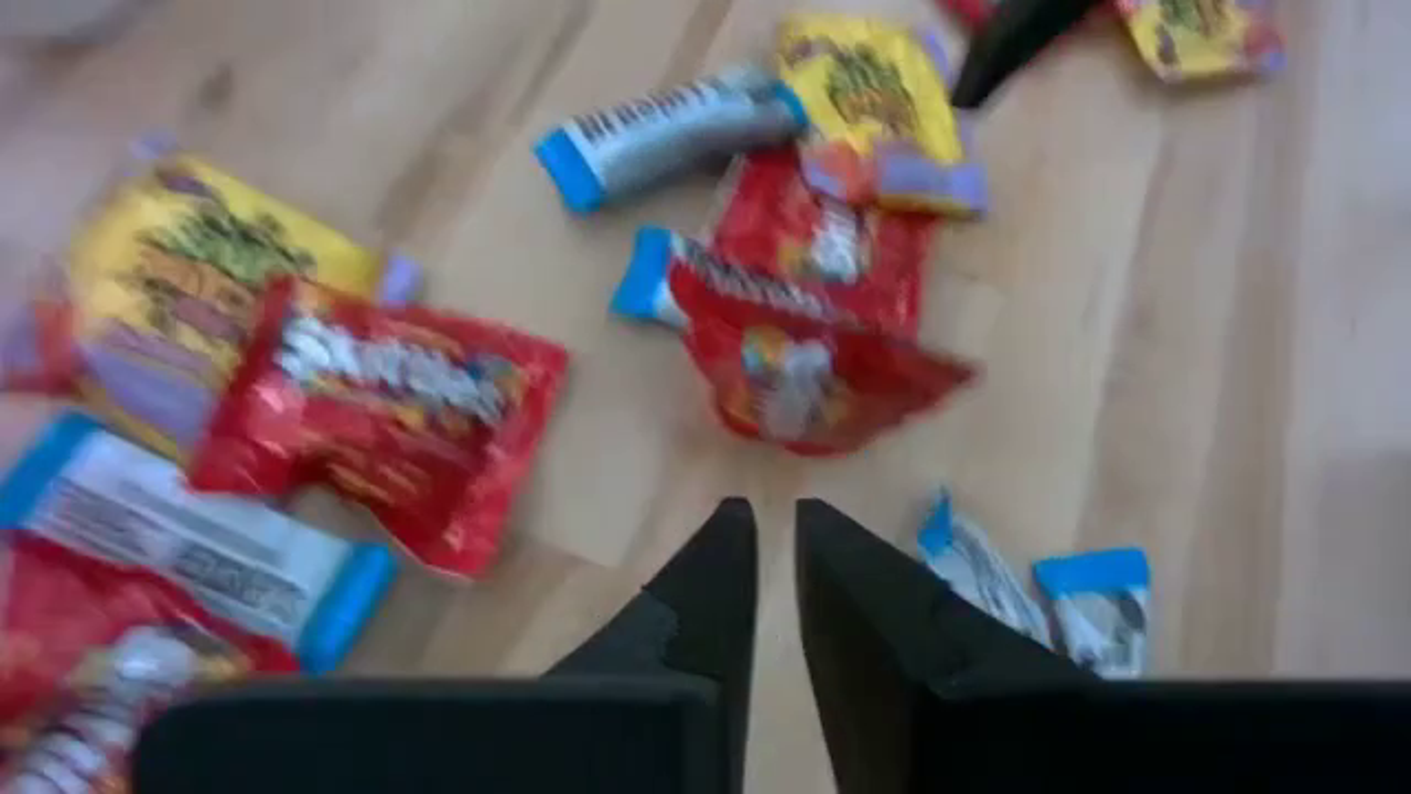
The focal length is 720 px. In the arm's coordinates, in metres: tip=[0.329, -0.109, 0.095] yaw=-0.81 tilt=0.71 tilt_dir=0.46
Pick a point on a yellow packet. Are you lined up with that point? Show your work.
Yellow packet: pixel (865, 67)
Where the gripper would land if it went straight down: (662, 582)
Error right in the image ≈ 0.067 m
Error up in the image ≈ 0.181 m
Image right, in the arm's axes = (cos(yaw), sin(yaw)) = (cos(-0.81), sin(-0.81)) = (0.689, -0.724)
Image up, in the arm's axes = (-sin(yaw), cos(yaw)) = (0.724, 0.689)
Move = error right · image right + error up · image up = 0.067 · (0.689, -0.724) + 0.181 · (0.724, 0.689) = (0.177, 0.076) m
Target = tip + move = (0.329, -0.109) + (0.177, 0.076) = (0.506, -0.033) m
Length of the move = √(0.177² + 0.076²) = 0.193 m
Lined up (within 0.02 m)? 0.193 ≥ 0.02, so no
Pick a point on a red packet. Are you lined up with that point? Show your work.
Red packet: pixel (845, 250)
Where the gripper would land if it went straight down: (662, 582)
Error right in the image ≈ 0.054 m
Error up in the image ≈ 0.102 m
Image right, in the arm's axes = (cos(yaw), sin(yaw)) = (cos(-0.81), sin(-0.81)) = (0.689, -0.724)
Image up, in the arm's axes = (-sin(yaw), cos(yaw)) = (0.724, 0.689)
Move = error right · image right + error up · image up = 0.054 · (0.689, -0.724) + 0.102 · (0.724, 0.689) = (0.111, 0.031) m
Target = tip + move = (0.329, -0.109) + (0.111, 0.031) = (0.440, -0.078) m
Length of the move = √(0.111² + 0.031²) = 0.115 m
Lined up (within 0.02 m)? 0.115 ≥ 0.02, so no
